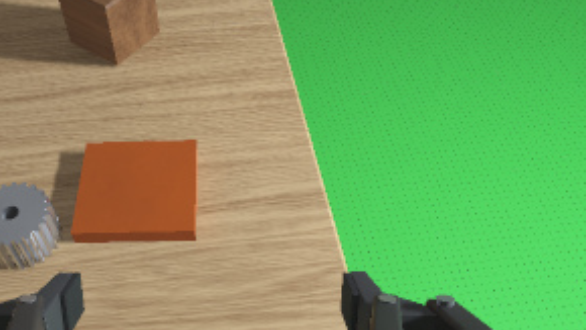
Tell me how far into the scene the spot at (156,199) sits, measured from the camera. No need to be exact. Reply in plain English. Looks like 268 millimetres.
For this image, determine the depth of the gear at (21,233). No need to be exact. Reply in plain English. That's 232 millimetres.
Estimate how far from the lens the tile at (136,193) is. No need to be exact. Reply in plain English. Close to 269 millimetres.
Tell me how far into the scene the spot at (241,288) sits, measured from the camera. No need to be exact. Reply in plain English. Approximately 248 millimetres.
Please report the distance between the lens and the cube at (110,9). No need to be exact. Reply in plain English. Roughly 317 millimetres.
